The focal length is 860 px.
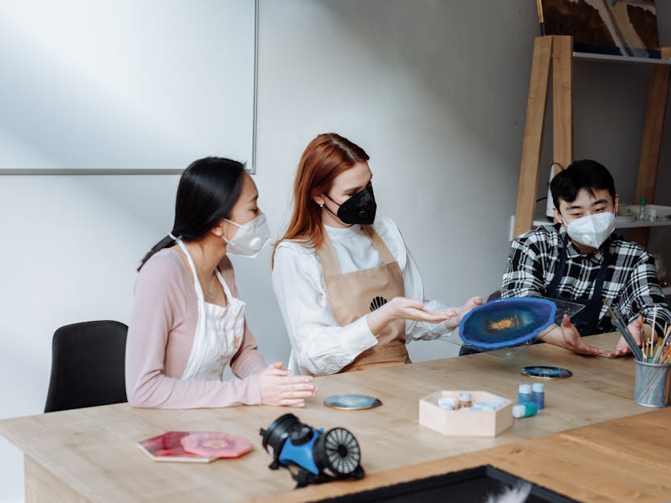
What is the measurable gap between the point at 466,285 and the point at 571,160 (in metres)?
0.78

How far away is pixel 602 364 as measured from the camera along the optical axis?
7.93 ft

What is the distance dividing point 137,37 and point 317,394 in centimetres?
159

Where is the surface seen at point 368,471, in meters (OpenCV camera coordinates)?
(0.06, 0.39, 1.53)

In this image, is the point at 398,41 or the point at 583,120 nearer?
the point at 398,41

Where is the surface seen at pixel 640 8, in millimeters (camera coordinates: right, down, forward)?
(1570, -1254, 4398)

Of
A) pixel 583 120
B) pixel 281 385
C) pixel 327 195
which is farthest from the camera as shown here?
pixel 583 120

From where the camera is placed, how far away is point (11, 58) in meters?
2.74

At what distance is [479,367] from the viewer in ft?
7.72

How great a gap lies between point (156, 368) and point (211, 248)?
41 cm

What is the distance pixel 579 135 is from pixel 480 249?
974mm

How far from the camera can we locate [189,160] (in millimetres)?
3154

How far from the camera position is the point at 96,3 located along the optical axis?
2892 mm

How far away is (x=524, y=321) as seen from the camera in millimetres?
2269

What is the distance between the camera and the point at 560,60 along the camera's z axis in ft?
12.9

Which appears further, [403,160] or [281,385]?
[403,160]

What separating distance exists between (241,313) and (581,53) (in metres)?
2.45

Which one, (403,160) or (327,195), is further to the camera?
(403,160)

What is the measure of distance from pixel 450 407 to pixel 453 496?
0.33m

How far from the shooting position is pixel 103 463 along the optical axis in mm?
1543

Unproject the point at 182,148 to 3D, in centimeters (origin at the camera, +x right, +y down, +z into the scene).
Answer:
(-56, -38, 313)

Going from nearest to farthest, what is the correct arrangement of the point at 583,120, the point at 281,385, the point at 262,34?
the point at 281,385
the point at 262,34
the point at 583,120

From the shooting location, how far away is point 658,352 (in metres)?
2.01
